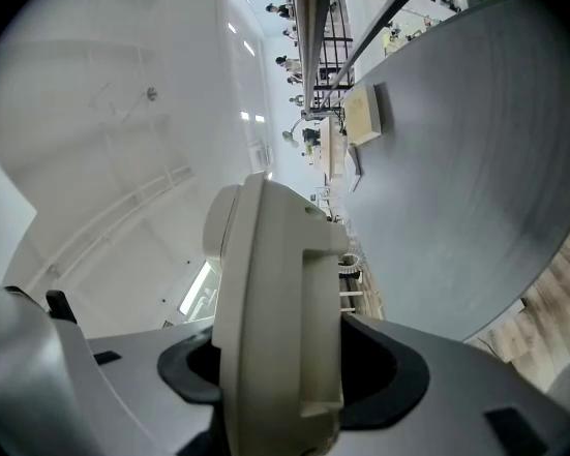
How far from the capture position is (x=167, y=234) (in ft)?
8.101

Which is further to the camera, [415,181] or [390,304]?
[390,304]

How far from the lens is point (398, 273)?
0.426m

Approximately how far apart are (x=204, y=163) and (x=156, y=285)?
2.500 metres

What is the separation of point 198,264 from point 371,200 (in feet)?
11.494

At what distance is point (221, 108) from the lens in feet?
7.826

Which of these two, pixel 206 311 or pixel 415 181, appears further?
pixel 206 311

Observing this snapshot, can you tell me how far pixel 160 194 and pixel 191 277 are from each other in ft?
5.633

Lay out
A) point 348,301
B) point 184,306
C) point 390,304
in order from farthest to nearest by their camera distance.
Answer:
point 348,301, point 184,306, point 390,304

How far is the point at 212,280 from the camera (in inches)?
130.66

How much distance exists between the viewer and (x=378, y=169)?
56.6cm

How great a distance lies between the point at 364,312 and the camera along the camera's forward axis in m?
2.632

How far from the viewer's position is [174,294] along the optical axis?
7.703 ft

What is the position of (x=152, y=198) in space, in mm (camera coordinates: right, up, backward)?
(-2189, 525, -2141)

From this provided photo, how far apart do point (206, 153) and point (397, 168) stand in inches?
133.79

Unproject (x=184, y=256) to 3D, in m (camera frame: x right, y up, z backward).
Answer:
(-2.025, -0.559, -2.811)

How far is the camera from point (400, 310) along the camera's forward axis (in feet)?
1.258
